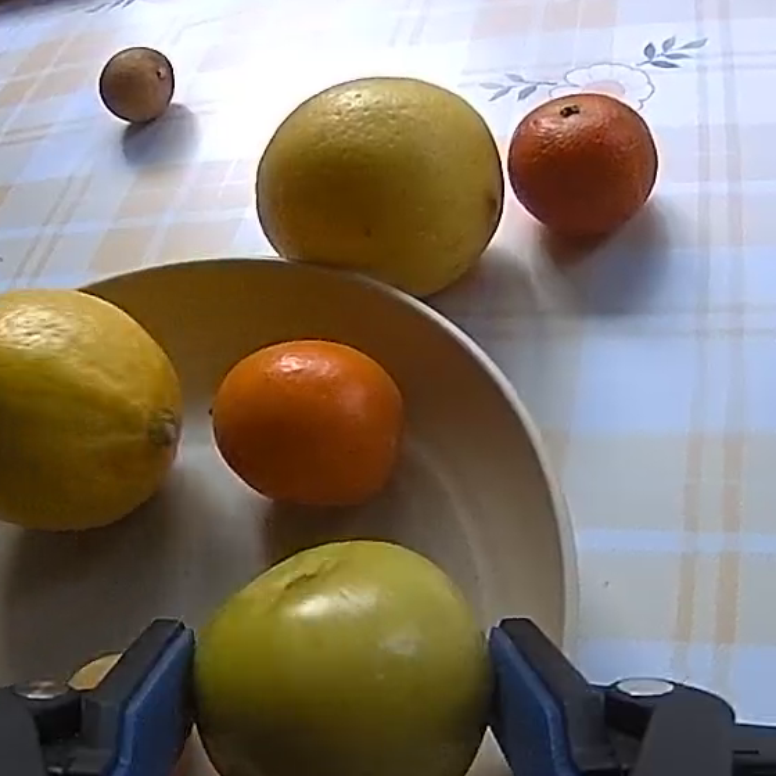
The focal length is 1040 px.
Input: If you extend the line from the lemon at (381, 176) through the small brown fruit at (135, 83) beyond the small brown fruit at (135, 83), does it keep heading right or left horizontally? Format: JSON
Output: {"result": "left"}
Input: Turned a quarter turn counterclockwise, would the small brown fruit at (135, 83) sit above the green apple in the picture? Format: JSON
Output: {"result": "no"}
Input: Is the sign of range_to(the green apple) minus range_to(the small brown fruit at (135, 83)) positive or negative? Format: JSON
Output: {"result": "negative"}
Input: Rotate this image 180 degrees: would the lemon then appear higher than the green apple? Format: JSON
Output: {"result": "no"}
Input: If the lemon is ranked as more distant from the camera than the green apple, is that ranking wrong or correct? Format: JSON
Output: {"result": "correct"}
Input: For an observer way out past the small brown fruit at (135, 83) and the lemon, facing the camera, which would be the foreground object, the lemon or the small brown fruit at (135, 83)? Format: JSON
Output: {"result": "the small brown fruit"}
